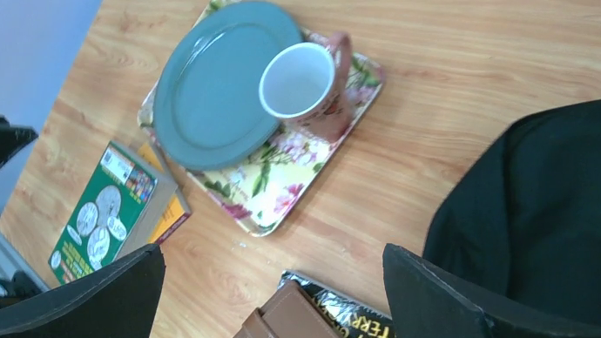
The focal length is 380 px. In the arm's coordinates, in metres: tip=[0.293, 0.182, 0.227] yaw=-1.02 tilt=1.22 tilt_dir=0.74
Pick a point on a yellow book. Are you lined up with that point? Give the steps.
Yellow book: pixel (178, 211)
Going straight down, the gripper lands at: (381, 288)
Offset right in the image ~ -0.233 m
Offset up in the image ~ 0.101 m
Image right, in the arm's axes = (cos(yaw), sin(yaw)) = (cos(-1.02), sin(-1.02)) = (0.523, -0.852)
Image up, in the arm's axes = (-sin(yaw), cos(yaw)) = (0.852, 0.523)
Move = offset right * image right + offset up * image up = -0.233 * (0.523, -0.852) + 0.101 * (0.852, 0.523) = (-0.036, 0.251) m
New position = tip + move = (0.293, 0.182) + (-0.036, 0.251) = (0.257, 0.433) m
Distance to move = sqrt((-0.036)**2 + 0.251**2) = 0.254 m
Lined up (within 0.02 m)? 0.254 >= 0.02, so no
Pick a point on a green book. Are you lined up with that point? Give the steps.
Green book: pixel (129, 191)
Going straight down, the gripper lands at: (381, 288)
Offset right in the image ~ -0.288 m
Offset up in the image ~ 0.128 m
Image right, in the arm's axes = (cos(yaw), sin(yaw)) = (cos(-1.02), sin(-1.02)) = (0.523, -0.852)
Image up, in the arm's axes = (-sin(yaw), cos(yaw)) = (0.852, 0.523)
Move = offset right * image right + offset up * image up = -0.288 * (0.523, -0.852) + 0.128 * (0.852, 0.523) = (-0.042, 0.312) m
New position = tip + move = (0.293, 0.182) + (-0.042, 0.312) = (0.251, 0.494) m
Distance to move = sqrt((-0.042)**2 + 0.312**2) = 0.315 m
Lined up (within 0.02 m)? 0.315 >= 0.02, so no
